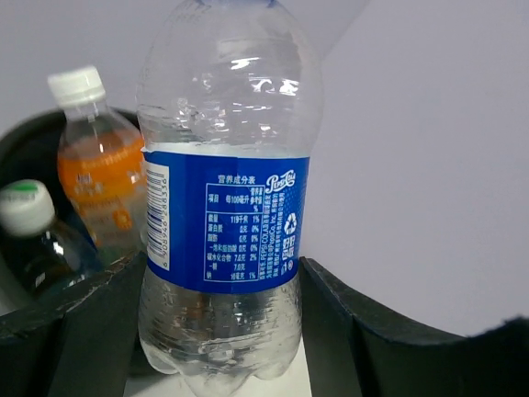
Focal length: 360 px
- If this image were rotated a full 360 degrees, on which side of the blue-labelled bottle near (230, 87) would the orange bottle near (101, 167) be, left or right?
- left
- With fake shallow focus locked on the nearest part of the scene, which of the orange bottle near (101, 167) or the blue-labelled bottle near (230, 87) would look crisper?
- the blue-labelled bottle
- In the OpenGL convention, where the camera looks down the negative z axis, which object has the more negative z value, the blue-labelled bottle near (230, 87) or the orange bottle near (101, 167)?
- the orange bottle
